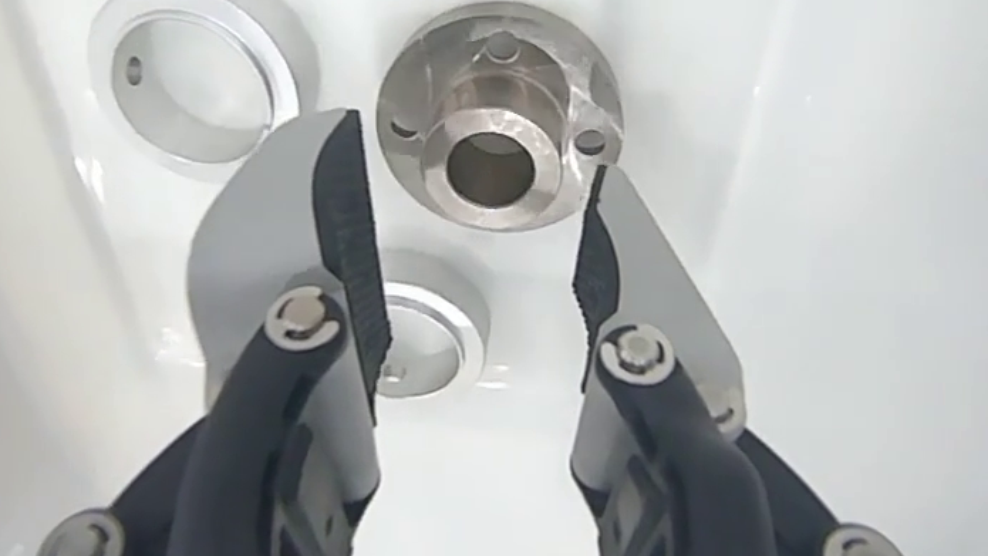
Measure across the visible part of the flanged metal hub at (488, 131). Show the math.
True size ≈ 4.9 cm
Edge pixels: (428, 210), (571, 24)
Size in pixels = √((571 - 428)² + (210 - 24)²) = 235 px
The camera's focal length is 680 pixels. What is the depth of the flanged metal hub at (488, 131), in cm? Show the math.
Depth = focal length · true size / size in pixels = 680 · 4.9 / 235 = 14.2 cm
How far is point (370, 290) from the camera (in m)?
0.114
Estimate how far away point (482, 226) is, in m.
0.149
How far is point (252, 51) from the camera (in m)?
0.147
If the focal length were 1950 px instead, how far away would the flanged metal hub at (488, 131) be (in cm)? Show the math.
Depth = focal length · true size / size in pixels = 1950 · 4.9 / 235 = 40.7 cm
